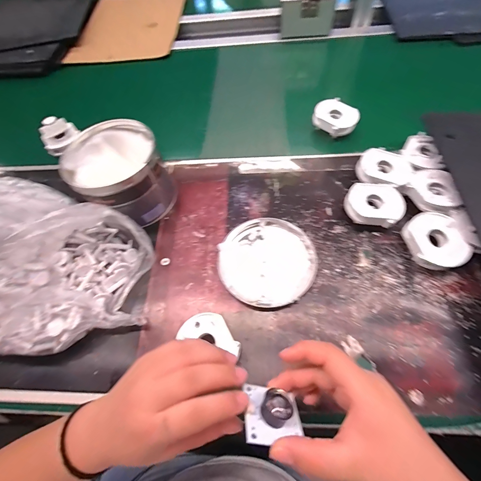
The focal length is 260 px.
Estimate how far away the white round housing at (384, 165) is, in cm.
39.2
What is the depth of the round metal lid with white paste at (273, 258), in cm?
36.5
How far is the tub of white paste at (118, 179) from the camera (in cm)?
40.0
